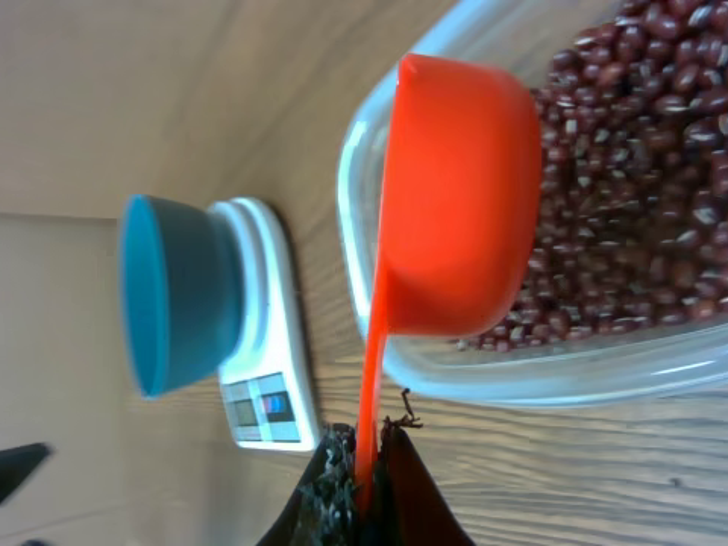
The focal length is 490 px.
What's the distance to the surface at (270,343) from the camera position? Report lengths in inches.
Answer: 15.3 inches
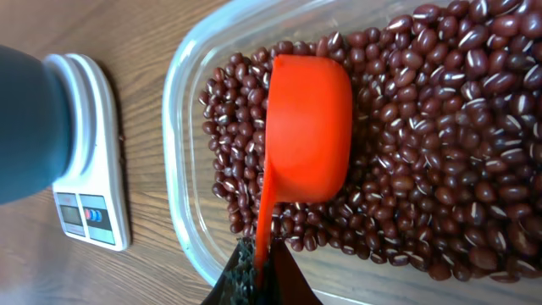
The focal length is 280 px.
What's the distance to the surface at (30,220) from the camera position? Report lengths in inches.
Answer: 19.8 inches
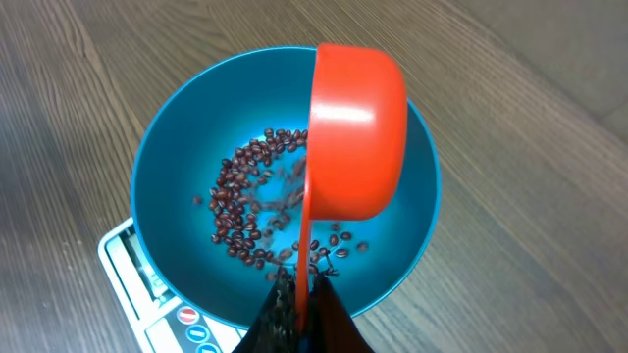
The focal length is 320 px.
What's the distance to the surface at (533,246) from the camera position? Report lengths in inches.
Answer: 10.1 inches
